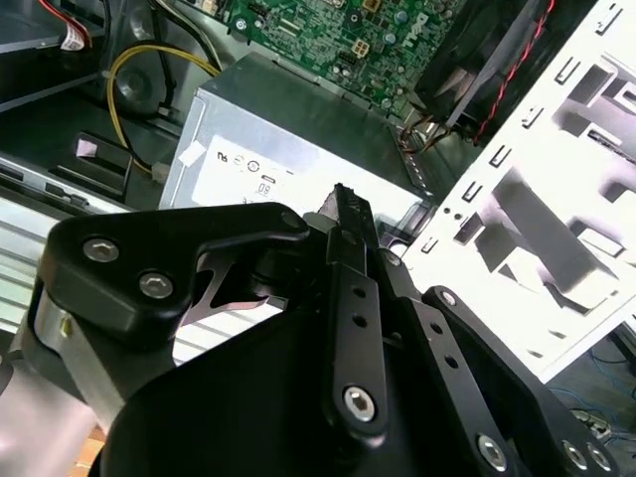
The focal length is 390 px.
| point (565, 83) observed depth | 171 mm |
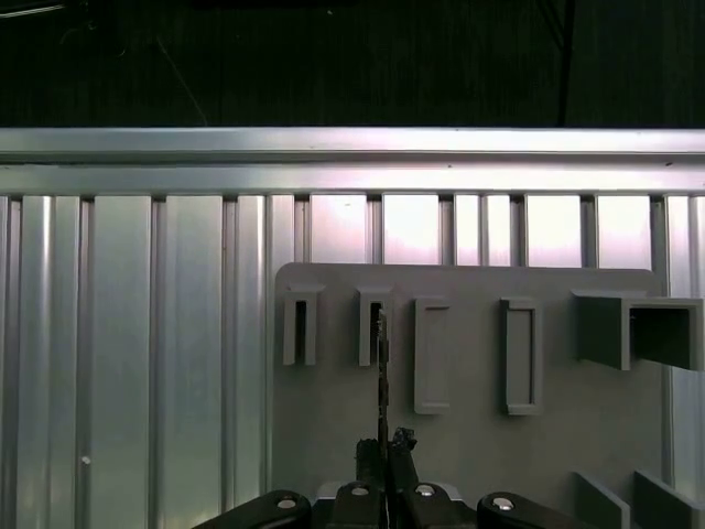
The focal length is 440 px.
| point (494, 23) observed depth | 1065 mm |
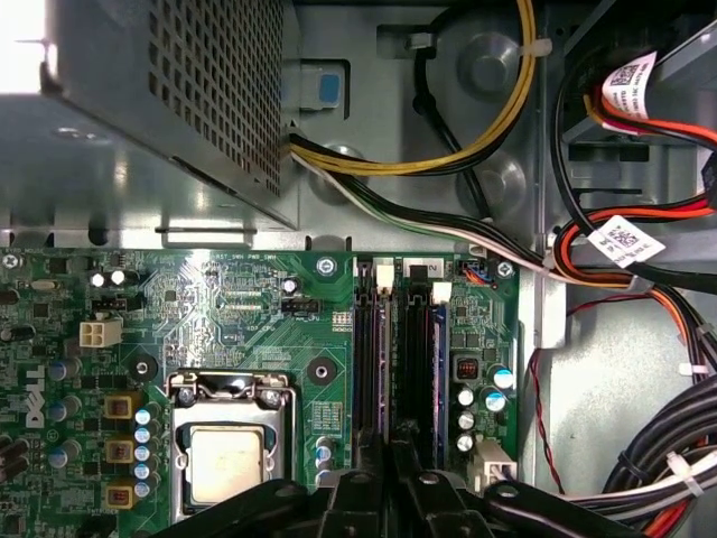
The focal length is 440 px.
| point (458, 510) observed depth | 90 mm |
